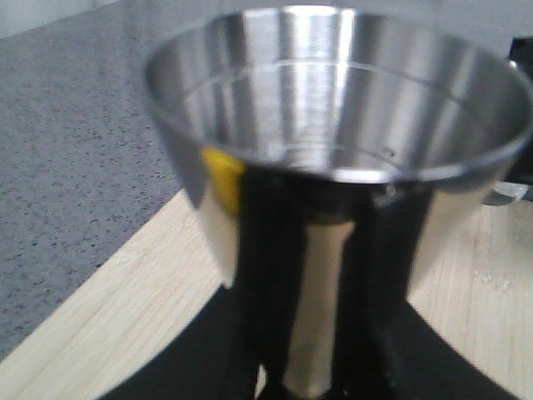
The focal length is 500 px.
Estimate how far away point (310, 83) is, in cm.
11.7
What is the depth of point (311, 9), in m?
0.110
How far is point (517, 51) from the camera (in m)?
0.272
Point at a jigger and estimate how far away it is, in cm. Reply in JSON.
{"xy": [335, 136], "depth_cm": 12.2}
